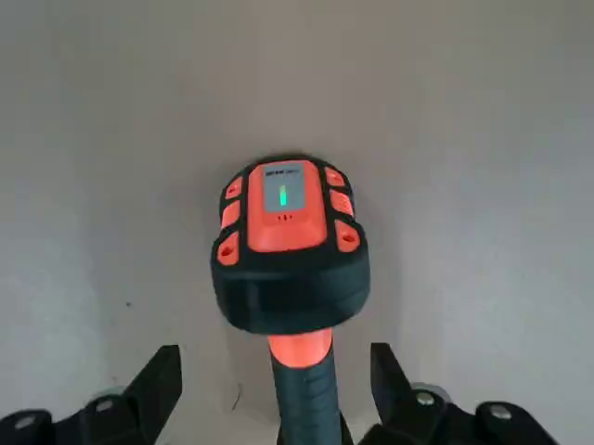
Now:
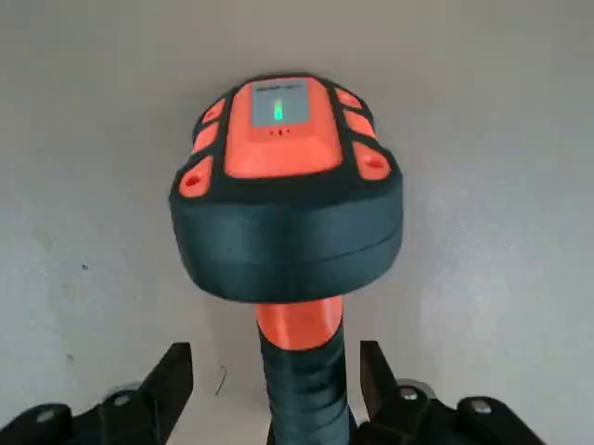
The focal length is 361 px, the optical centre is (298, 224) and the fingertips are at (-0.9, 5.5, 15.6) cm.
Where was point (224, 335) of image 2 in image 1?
[239, 358]
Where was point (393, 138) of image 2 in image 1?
[371, 200]
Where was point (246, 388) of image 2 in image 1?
[257, 404]
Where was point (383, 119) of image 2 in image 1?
[364, 185]
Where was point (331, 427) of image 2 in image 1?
[328, 427]
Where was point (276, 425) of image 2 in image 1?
[284, 427]
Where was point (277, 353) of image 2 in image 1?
[285, 370]
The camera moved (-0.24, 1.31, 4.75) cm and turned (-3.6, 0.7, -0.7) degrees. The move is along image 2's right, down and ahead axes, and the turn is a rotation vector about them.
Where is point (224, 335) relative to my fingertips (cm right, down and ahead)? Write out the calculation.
Match in image 1: (239, 358)
Lens distortion: small, but the point shifts too little to triangulate reliably
Depth by eye ≈ 19.7 cm
Right of the camera = (x - centre x) × depth / focal length = (224 - 298) × 19.7 / 361 = -4.0 cm
Down from the camera = (y - centre y) × depth / focal length = (335 - 224) × 19.7 / 361 = 6.1 cm
From the fingertips = (right, down, depth) - fingertips = (-4.0, 6.1, 19.7) - (-0.9, 5.5, 15.6) = (-3.1, 0.6, 4.1) cm
Would the fingertips close on that exact spot? no
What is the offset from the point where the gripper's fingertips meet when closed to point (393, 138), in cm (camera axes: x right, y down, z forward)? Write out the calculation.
Match in image 1: (371, 200)
Lens distortion: small
Corrected for the turn = (371, 200) rotated by (3.6, -0.7, 0.7) degrees = (367, 178)
Parallax in y = 178 - 138 = 40 px
Pixels from centre = 178 - 224 = -46 px
Depth = (focal length × move down - pixels from centre × move ahead) / parallax = (361 × 1.31 - (-46) × 4.75) / 40 = (472.91 - (-218.5)) / 40 = 691.41 / 40 = 17.3 cm
Right of the camera = (x - centre x) × depth / focal length = (393 - 298) × 17.3 / 361 = 4.6 cm
Down from the camera = (y - centre y) × depth / focal length = (138 - 224) × 17.3 / 361 = -4.1 cm
From the fingertips = (right, down, depth) - fingertips = (4.6, -4.1, 17.3) - (-0.9, 5.5, 15.6) = (5.5, -9.6, 1.7) cm
Would the fingertips close on that exact spot? no
